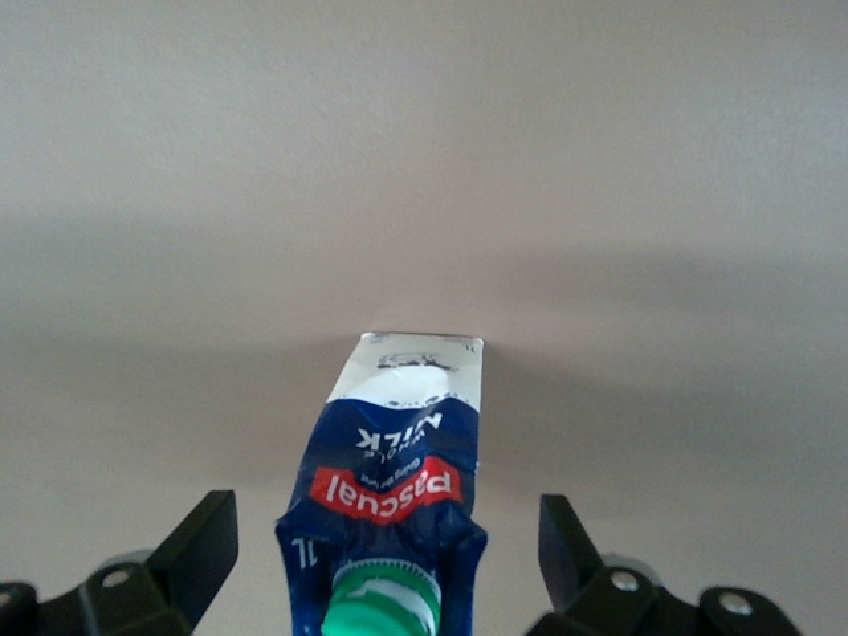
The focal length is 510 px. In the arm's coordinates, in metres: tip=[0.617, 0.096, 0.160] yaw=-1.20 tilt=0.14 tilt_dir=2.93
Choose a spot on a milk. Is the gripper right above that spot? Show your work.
Milk: at (391, 517)
Going straight down, the gripper lands at: (393, 506)
Gap right in the picture ≈ 0.000 m
Gap up in the picture ≈ 0.001 m
Picture right, in the arm's axes = (cos(yaw), sin(yaw)) = (cos(-1.20), sin(-1.20)) = (0.362, -0.932)
Picture up, in the arm's axes = (-sin(yaw), cos(yaw)) = (0.932, 0.362)
Move = gap right × picture right + gap up × picture up = 0.000 × (0.362, -0.932) + 0.001 × (0.932, 0.362) = (0.001, 0.000) m
Target = tip + move = (0.617, 0.096) + (0.001, 0.000) = (0.618, 0.096) m
Distance to move = √(0.001² + 0.000²) = 0.001 m
Lined up (within 0.02 m)? 0.001 < 0.02, so yes
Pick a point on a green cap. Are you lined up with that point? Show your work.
Green cap: at (382, 610)
Going straight down, the gripper lands at: (393, 506)
Gap right in the picture ≈ 0.002 m
Gap up in the picture ≈ -0.009 m
Picture right, in the arm's axes = (cos(yaw), sin(yaw)) = (cos(-1.20), sin(-1.20)) = (0.362, -0.932)
Picture up, in the arm's axes = (-sin(yaw), cos(yaw)) = (0.932, 0.362)
Move = gap right × picture right + gap up × picture up = 0.002 × (0.362, -0.932) + (-0.009) × (0.932, 0.362) = (-0.008, -0.005) m
Target = tip + move = (0.617, 0.096) + (-0.008, -0.005) = (0.609, 0.091) m
Distance to move = √((-0.008)² + (-0.005)²) = 0.009 m
Lined up (within 0.02 m)? 0.009 < 0.02, so yes
